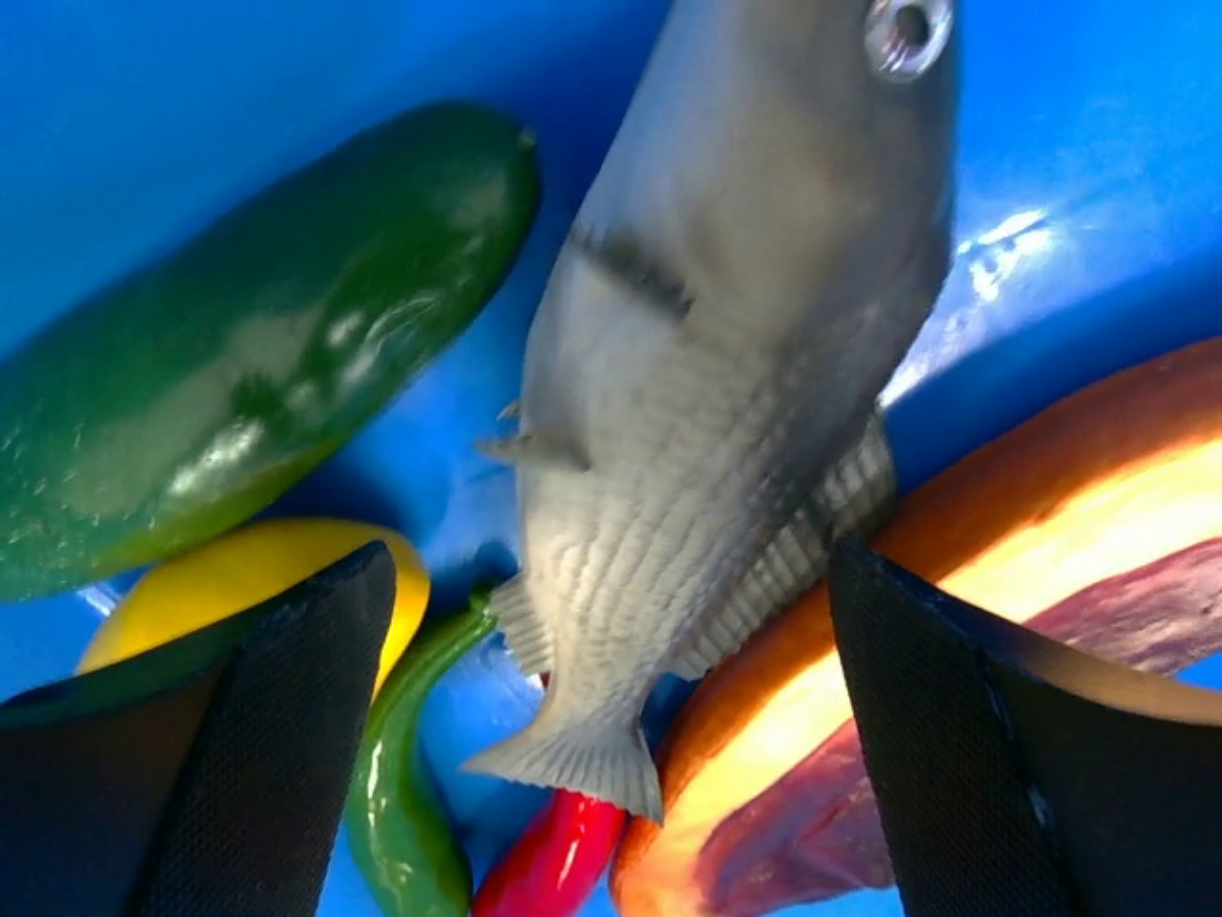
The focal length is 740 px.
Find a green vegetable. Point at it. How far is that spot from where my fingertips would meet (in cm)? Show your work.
Where the fingertips would meet: pixel (604, 543), depth ≈ 14.9 cm
Green vegetable: pixel (193, 390), depth ≈ 12.7 cm
Forward = object depth - fingertip depth = 12.7 - 14.9 = -2.2 cm
Right of the fingertips ≈ -7.0 cm
Down from the fingertips ≈ -2.9 cm
Straight-line distance = √(forward² + right² + down²) = √((-2.2)² + (-7.0)² + (-2.9)²) = 7.9 cm
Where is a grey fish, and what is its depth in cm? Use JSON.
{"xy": [753, 262], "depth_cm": 10.0}
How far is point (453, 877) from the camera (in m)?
0.25
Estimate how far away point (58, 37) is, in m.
0.12
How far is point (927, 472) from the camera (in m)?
0.16
